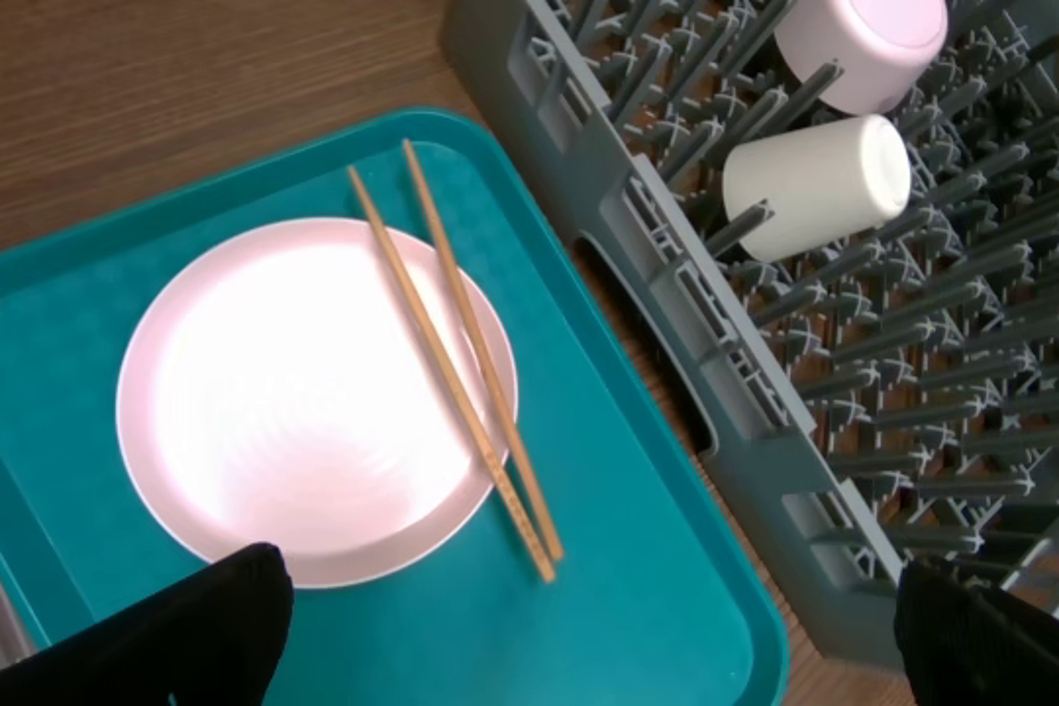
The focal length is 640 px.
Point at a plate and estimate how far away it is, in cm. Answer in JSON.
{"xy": [295, 444], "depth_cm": 32.3}
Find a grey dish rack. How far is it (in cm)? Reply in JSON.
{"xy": [950, 373], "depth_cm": 43.3}
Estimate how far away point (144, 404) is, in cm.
29.6
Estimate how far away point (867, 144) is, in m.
0.328
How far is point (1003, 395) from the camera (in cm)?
47.8
